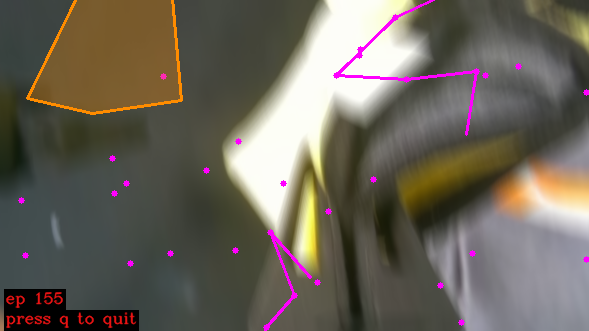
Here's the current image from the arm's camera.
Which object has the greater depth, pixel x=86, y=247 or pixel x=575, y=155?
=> pixel x=86, y=247
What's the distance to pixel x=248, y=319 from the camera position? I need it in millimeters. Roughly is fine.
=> 347
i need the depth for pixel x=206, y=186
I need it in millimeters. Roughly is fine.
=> 374
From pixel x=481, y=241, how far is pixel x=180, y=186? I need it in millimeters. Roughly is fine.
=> 295
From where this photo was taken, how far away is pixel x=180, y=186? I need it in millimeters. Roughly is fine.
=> 385
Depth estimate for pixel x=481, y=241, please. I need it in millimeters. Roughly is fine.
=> 238
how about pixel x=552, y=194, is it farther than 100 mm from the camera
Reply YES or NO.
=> YES
